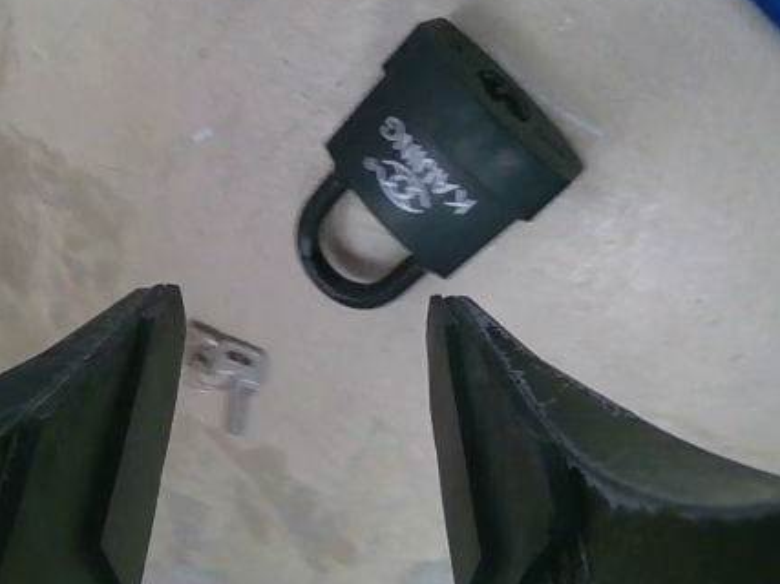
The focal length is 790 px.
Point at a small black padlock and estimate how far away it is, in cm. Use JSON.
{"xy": [453, 157], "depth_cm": 20.2}
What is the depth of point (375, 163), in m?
0.215
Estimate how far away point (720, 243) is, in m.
0.210
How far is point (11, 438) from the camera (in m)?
0.079
